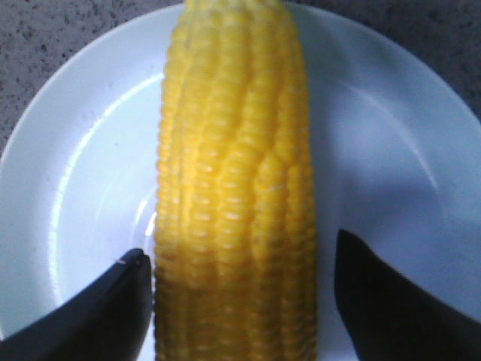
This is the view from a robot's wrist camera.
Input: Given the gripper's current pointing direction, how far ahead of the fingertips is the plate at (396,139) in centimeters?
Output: 2.1 cm
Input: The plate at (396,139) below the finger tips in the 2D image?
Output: no
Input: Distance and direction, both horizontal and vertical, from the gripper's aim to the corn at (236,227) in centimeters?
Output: left 0.3 cm and up 2.5 cm
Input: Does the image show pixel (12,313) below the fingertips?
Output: yes
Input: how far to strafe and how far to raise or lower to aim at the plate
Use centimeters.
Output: right 4.9 cm and up 3.8 cm
